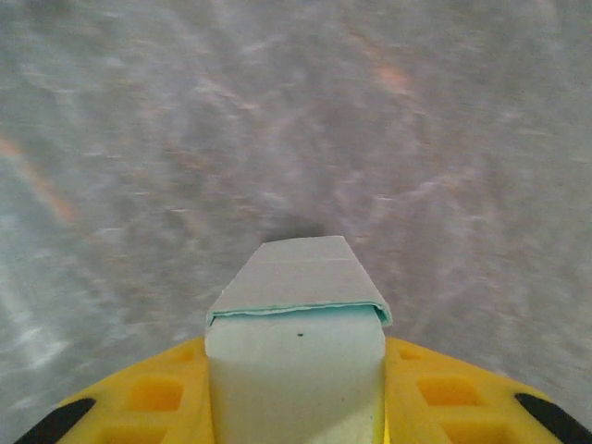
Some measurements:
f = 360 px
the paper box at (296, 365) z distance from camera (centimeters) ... 7.8
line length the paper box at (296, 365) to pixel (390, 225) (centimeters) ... 13.6
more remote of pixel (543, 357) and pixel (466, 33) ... pixel (543, 357)
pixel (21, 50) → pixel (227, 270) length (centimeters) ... 12.5
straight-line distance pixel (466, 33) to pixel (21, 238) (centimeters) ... 23.9
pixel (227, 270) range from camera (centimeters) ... 18.2
